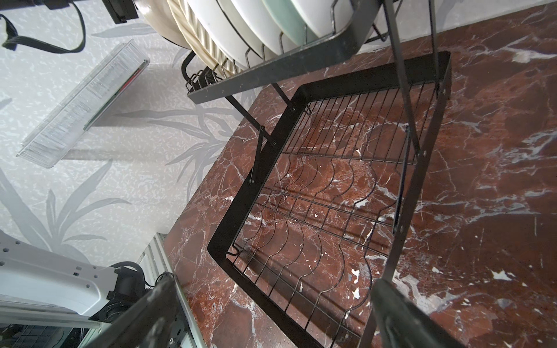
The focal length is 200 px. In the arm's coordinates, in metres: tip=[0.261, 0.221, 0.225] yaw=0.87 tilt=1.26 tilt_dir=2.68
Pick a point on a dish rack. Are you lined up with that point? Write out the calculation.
Dish rack: pixel (312, 231)
Spot straight below the gripper: (384, 330)
Gap right in the image ≈ -0.072 m
Gap up in the image ≈ 0.135 m
Image right, in the arm's axes = (cos(yaw), sin(yaw)) = (cos(0.87), sin(0.87)) = (0.645, 0.764)
Image up, in the arm's axes = (-sin(yaw), cos(yaw)) = (-0.764, 0.645)
Move = gap right · image right + gap up · image up = -0.072 · (0.645, 0.764) + 0.135 · (-0.764, 0.645) = (-0.150, 0.032) m
New position = tip + move = (0.261, 0.221) + (-0.150, 0.032) = (0.111, 0.253) m
Length of the move = √((-0.150)² + 0.032²) = 0.153 m
Lined up (within 0.02 m)? 0.153 ≥ 0.02, so no
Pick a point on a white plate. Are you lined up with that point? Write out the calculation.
White plate: pixel (258, 22)
Spot straight below the gripper: (384, 330)
Gap right in the image ≈ 0.030 m (as if seen from straight overhead; perspective puts the point's pixel left of the landing spot)
Gap up in the image ≈ 0.146 m
Image right, in the arm's axes = (cos(yaw), sin(yaw)) = (cos(0.87), sin(0.87)) = (0.645, 0.764)
Image up, in the arm's axes = (-sin(yaw), cos(yaw)) = (-0.764, 0.645)
Move = gap right · image right + gap up · image up = 0.030 · (0.645, 0.764) + 0.146 · (-0.764, 0.645) = (-0.092, 0.117) m
New position = tip + move = (0.261, 0.221) + (-0.092, 0.117) = (0.169, 0.338) m
Length of the move = √((-0.092)² + 0.117²) = 0.149 m
Lined up (within 0.02 m)? 0.149 ≥ 0.02, so no
